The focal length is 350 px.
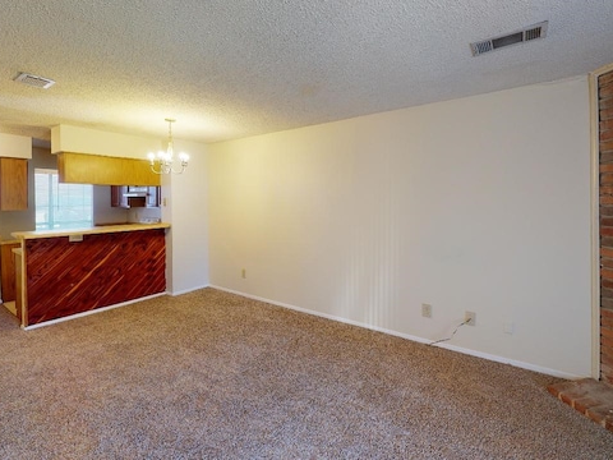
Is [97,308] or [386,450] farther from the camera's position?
[97,308]

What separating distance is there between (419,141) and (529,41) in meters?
1.36

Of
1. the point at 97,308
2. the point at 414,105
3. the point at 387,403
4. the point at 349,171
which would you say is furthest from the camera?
the point at 97,308

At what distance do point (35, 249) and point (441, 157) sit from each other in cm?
444

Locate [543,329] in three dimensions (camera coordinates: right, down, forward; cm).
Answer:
(190, 79, 269)

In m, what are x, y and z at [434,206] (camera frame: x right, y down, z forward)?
(1.21, -0.22, 3.20)

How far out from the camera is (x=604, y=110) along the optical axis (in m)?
2.33

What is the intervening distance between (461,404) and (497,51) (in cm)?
230

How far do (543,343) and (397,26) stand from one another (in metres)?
2.59

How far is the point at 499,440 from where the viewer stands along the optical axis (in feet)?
6.38

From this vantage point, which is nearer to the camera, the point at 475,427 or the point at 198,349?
the point at 475,427

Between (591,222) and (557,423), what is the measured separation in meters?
1.41

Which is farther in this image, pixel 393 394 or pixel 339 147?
pixel 339 147

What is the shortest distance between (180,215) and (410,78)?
3866 millimetres

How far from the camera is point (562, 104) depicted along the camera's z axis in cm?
253

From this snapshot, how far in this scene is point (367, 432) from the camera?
2.08 m

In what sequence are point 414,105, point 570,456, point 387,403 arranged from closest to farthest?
point 570,456, point 387,403, point 414,105

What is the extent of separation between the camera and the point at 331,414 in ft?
7.45

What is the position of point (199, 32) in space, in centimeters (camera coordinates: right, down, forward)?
(-57, -107, 194)

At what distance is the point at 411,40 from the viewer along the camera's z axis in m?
1.98

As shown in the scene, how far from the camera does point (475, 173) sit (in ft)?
9.71

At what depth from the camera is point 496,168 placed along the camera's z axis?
2.85m

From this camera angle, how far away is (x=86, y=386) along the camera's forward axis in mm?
2697
